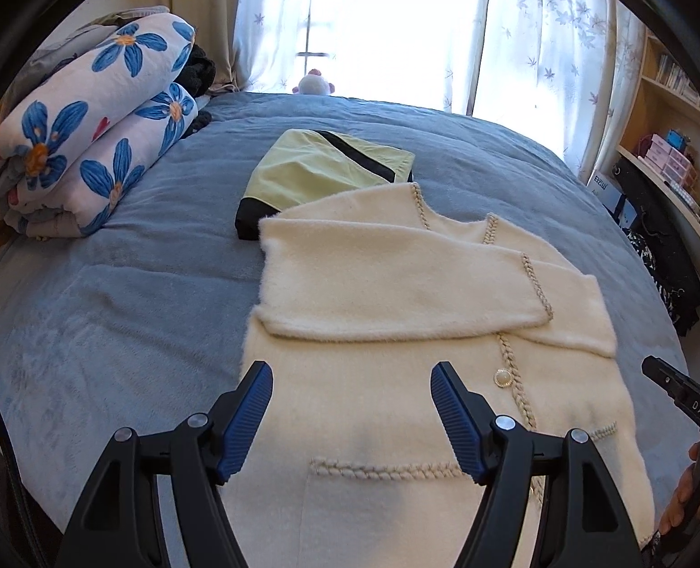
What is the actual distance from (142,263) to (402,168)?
471mm

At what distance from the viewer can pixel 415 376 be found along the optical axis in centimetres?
25.8

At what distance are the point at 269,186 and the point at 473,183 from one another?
1.498ft

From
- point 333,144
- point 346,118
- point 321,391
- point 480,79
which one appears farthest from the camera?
point 480,79

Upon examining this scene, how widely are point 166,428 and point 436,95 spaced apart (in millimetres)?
1395

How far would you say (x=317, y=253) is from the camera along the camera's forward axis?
0.349 metres

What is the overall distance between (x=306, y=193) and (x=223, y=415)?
392 mm

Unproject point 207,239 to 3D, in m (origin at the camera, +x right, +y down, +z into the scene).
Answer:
(-0.217, -0.070, 0.381)

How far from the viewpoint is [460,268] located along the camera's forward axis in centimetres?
35.9

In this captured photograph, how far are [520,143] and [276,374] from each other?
3.826ft

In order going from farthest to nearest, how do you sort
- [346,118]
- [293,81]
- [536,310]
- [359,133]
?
[293,81], [346,118], [359,133], [536,310]

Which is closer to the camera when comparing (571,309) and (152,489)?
(152,489)

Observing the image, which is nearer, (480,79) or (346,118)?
(346,118)

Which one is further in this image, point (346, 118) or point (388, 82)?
point (388, 82)

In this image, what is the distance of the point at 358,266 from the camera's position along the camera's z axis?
1.125ft

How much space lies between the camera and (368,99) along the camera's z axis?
1083 millimetres

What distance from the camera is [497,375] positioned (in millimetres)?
261

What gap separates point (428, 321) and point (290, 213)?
0.783 feet

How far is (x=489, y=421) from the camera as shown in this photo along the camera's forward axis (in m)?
0.072

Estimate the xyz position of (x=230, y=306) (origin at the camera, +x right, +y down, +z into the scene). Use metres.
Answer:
(-0.140, 0.026, 0.306)

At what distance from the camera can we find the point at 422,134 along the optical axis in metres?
0.711

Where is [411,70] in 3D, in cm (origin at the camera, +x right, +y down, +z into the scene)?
(27.1, -93.9, 93.1)

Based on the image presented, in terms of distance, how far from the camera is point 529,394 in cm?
24.5
